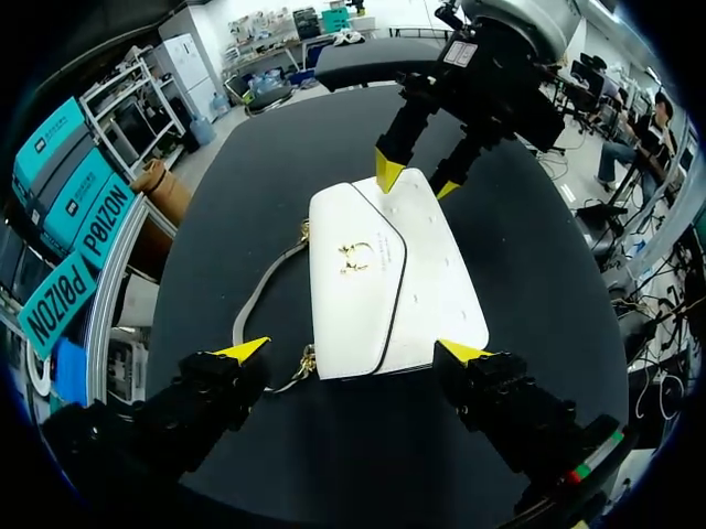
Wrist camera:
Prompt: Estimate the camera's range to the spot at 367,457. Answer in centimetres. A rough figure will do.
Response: 16 cm.

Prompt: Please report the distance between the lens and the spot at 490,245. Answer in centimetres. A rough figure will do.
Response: 24 cm.

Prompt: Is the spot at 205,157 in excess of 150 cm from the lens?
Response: Yes.

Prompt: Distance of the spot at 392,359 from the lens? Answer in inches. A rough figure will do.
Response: 6 in.

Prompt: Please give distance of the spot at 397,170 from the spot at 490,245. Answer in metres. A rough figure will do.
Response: 0.15 m.

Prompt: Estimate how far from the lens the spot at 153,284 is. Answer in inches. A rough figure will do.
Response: 35 in.

